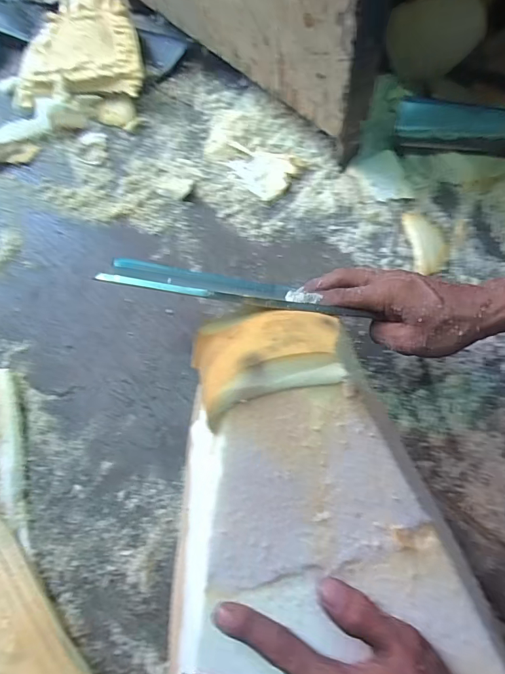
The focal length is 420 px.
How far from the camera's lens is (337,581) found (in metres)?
0.289

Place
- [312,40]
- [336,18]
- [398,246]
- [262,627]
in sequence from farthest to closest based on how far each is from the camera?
1. [398,246]
2. [312,40]
3. [336,18]
4. [262,627]

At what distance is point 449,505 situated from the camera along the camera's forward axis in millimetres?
427

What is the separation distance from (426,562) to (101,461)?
1.049 feet

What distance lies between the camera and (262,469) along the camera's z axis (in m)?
0.293

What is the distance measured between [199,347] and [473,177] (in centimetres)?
44.6

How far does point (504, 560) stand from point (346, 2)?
0.548 metres

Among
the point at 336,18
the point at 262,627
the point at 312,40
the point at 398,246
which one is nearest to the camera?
the point at 262,627

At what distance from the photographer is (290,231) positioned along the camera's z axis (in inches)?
21.08

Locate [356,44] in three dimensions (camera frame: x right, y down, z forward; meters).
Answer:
(0.103, -0.290, 0.396)

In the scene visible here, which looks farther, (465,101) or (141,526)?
(465,101)

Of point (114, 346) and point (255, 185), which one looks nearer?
point (114, 346)

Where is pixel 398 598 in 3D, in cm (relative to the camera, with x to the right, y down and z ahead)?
(10.0, 17.7, 29.3)

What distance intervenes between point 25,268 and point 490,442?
1.902 ft

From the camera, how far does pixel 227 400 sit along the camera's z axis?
286mm

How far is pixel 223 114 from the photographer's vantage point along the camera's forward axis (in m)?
0.598

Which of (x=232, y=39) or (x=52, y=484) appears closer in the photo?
(x=52, y=484)

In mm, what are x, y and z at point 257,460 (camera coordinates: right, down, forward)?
(4, 84, 292)

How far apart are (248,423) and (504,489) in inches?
12.13

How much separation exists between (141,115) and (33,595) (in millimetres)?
592

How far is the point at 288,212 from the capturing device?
1.783 feet

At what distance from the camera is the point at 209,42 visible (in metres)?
0.570

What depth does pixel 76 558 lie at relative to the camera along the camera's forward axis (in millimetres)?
424
